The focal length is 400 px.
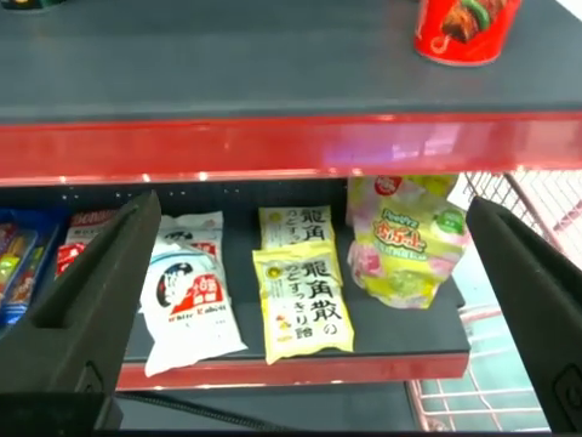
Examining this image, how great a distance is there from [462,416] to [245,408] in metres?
0.457

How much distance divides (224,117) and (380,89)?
0.339 feet

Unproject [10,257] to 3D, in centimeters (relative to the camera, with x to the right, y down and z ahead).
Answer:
(-43.3, 6.1, 60.7)

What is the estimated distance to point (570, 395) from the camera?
3.23 inches

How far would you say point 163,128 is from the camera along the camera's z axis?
0.824ft

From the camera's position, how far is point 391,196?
531 mm

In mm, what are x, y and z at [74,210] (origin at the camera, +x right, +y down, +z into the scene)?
(-377, -13, 689)

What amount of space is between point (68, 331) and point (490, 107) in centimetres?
26.5

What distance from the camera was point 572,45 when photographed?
1.028 ft

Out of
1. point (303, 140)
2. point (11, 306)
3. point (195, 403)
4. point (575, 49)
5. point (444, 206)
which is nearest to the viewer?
point (303, 140)

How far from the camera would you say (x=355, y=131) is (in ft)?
0.837

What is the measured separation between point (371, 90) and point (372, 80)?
13mm

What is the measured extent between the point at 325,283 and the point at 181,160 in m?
0.377

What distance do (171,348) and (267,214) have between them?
272 mm

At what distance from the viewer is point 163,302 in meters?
0.549

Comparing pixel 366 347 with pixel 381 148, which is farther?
pixel 366 347

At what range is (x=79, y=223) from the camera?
66.4 cm

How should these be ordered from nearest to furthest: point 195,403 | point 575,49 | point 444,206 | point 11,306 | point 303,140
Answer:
point 303,140
point 575,49
point 444,206
point 11,306
point 195,403

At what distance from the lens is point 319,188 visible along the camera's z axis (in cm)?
68.5

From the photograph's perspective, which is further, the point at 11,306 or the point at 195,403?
the point at 195,403

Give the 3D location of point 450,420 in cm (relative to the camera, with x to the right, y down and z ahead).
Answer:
(33.3, 42.2, 82.5)

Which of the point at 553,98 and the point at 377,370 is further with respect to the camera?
the point at 377,370

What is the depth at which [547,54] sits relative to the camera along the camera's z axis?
0.988 ft
